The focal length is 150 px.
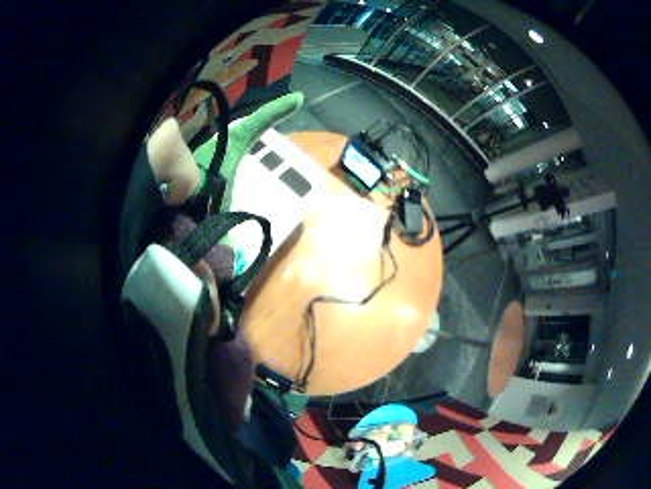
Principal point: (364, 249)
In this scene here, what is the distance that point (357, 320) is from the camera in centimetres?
36.7

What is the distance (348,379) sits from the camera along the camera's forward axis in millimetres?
319

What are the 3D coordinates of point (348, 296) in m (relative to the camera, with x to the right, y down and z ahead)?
(-0.038, 0.115, 0.373)

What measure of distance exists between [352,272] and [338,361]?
0.23 m

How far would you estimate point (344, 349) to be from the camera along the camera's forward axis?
33.9 cm

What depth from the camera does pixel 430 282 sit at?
47.4cm

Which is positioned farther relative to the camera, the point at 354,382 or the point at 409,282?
the point at 409,282

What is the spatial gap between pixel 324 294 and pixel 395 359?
277 millimetres

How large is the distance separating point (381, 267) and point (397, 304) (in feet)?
0.38

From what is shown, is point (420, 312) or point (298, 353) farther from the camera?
point (420, 312)

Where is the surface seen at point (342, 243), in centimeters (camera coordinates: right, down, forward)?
(-5.5, -1.7, 39.0)

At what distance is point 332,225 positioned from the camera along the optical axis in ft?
1.28

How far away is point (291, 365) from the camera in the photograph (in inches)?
11.08

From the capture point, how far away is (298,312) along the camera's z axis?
0.32 m

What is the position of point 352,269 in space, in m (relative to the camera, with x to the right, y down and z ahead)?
(-0.029, 0.050, 0.388)

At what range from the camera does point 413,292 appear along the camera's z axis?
443 mm

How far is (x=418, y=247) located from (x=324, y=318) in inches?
13.62

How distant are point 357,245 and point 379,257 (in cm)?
7.1

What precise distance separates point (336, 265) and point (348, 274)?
37 mm

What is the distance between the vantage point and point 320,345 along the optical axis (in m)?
0.32
